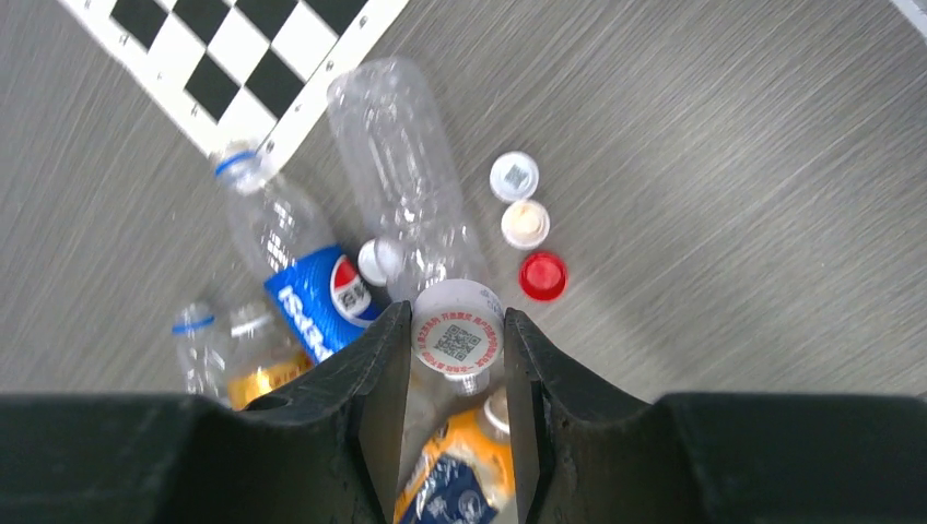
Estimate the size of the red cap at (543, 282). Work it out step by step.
Physical span ≈ 3.2 cm
Edge pixels: (543, 252), (543, 300)
Span in the image = 300 - 252 = 48 px
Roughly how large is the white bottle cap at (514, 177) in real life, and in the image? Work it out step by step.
Physical span ≈ 3.0 cm
Edge pixels: (514, 152), (514, 201)
Span in the image = 201 - 152 = 49 px
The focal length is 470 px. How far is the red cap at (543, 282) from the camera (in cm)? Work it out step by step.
Distance from the camera = focal length · physical span / span in the image = 470 · 3.2 / 48 = 31.3 cm
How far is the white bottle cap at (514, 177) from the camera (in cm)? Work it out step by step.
Distance from the camera = focal length · physical span / span in the image = 470 · 3.0 / 49 = 28.8 cm
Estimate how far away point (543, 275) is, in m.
0.313
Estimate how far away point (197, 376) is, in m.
0.364
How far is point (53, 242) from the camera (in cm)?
42.1
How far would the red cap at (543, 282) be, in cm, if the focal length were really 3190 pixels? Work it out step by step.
Distance from the camera = focal length · physical span / span in the image = 3190 · 3.2 / 48 = 212.7 cm
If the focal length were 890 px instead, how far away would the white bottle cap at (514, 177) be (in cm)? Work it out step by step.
Distance from the camera = focal length · physical span / span in the image = 890 · 3.0 / 49 = 54.5 cm
